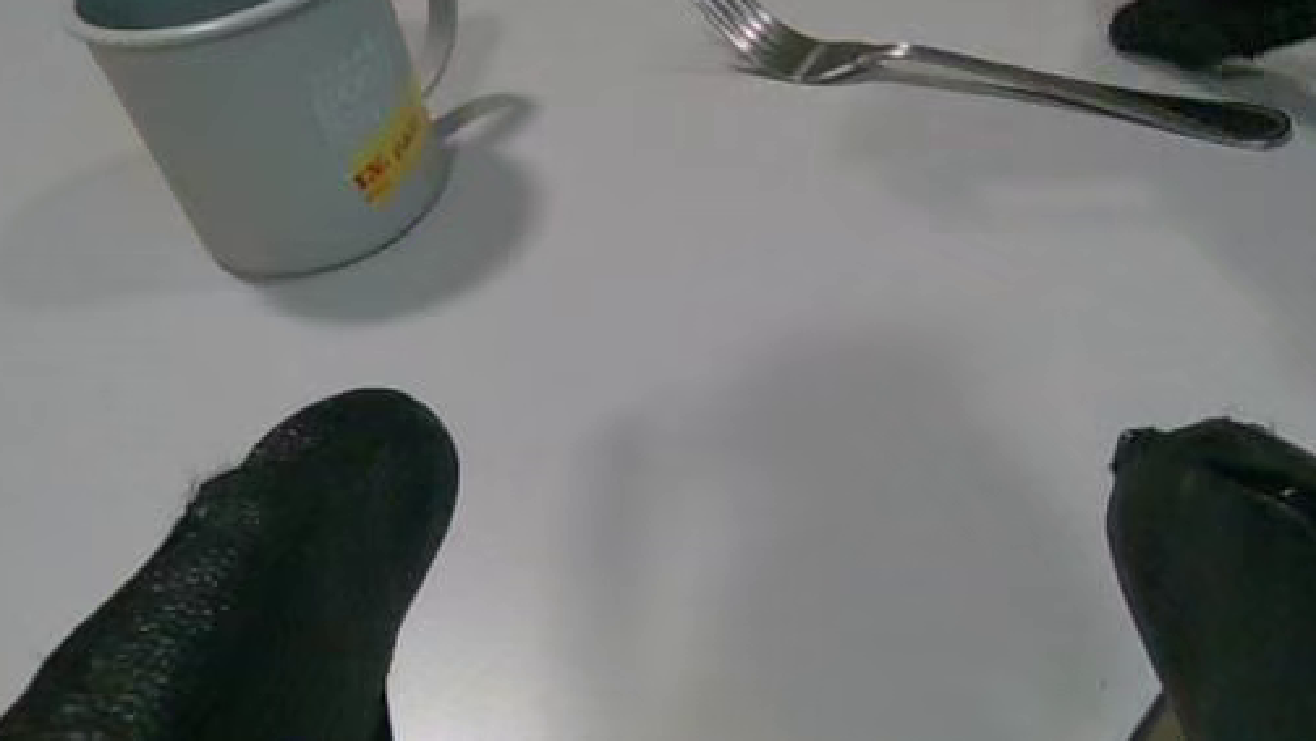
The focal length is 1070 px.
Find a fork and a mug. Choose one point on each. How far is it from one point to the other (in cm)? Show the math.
Fork: at (992, 69), depth ≈ 32.9 cm
Mug: at (273, 85), depth ≈ 25.4 cm
Offset in the image plane ≈ 19.6 cm
Depth offset = 32.9 - 25.4 = 7.5 cm
Distance = √(offset in the image plane² + depth offset²) = √(19.6² + 7.5²) = 21.0 cm
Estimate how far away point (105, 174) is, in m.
0.350
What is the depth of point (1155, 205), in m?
0.281
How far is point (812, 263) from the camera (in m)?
0.281
